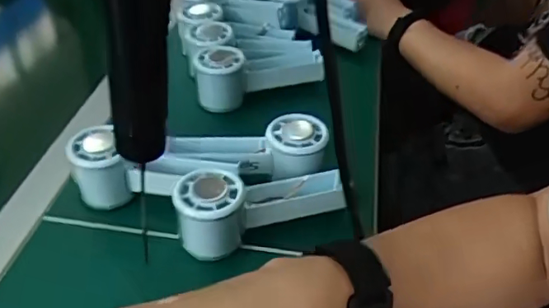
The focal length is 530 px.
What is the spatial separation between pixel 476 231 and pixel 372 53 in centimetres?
42.1

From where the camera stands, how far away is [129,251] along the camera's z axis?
48.2 centimetres

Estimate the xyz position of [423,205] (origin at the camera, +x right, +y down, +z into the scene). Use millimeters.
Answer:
(201, 70, 720)

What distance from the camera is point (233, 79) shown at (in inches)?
23.59

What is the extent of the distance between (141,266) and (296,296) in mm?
240

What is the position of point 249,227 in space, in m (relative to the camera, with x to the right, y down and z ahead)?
(-0.022, 0.063, 0.458)

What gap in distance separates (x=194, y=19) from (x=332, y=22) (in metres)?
0.189

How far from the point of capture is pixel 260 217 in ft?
1.502

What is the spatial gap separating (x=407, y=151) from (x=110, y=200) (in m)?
0.469

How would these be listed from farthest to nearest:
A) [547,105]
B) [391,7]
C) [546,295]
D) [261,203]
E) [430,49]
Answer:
[391,7]
[430,49]
[547,105]
[261,203]
[546,295]

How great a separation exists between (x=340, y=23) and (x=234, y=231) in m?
0.388

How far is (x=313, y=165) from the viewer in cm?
47.7

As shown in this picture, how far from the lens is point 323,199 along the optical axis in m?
0.461

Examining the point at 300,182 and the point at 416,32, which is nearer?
the point at 300,182

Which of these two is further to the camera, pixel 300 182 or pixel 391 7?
pixel 391 7

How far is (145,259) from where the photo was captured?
484 millimetres

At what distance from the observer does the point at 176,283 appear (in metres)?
0.492

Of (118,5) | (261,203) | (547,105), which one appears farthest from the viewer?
(547,105)

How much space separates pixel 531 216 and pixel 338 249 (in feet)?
0.463

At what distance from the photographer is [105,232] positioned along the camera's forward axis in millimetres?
477

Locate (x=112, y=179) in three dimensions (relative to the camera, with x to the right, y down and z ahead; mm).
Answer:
(-143, 23, 472)

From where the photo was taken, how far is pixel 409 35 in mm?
674
